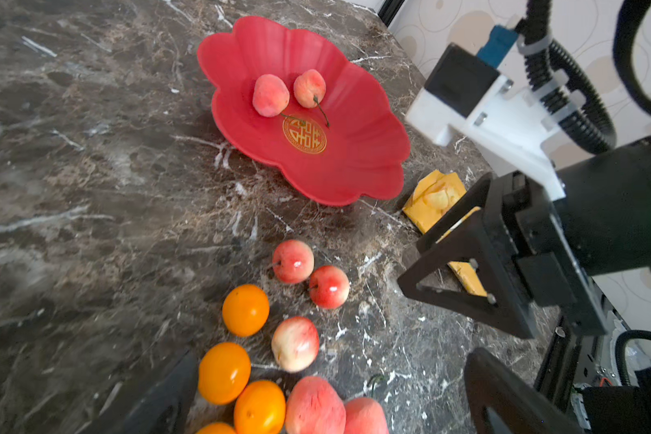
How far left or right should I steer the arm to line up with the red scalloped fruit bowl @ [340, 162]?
1.3 centimetres to the right
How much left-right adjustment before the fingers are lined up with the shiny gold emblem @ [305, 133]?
3.1 centimetres to the left
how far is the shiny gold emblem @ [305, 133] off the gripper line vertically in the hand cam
0.9 centimetres up
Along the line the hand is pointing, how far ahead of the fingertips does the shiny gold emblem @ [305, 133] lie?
about 28.5 centimetres
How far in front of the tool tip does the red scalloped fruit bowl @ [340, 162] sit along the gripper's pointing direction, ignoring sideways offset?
about 27.5 centimetres
